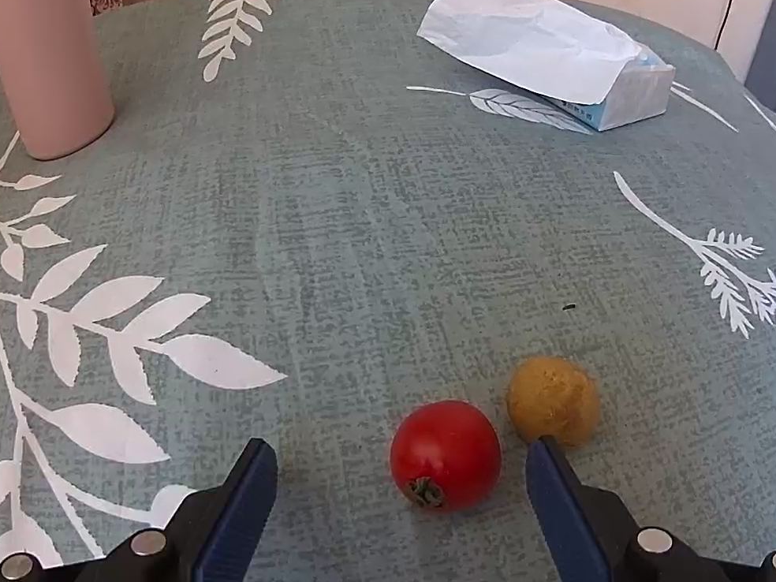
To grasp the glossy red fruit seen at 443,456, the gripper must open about 0.028 m.
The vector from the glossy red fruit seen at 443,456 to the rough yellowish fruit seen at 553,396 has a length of 0.036 m.
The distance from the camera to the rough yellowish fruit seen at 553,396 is 0.126 m.
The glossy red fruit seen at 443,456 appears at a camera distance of 0.112 m.
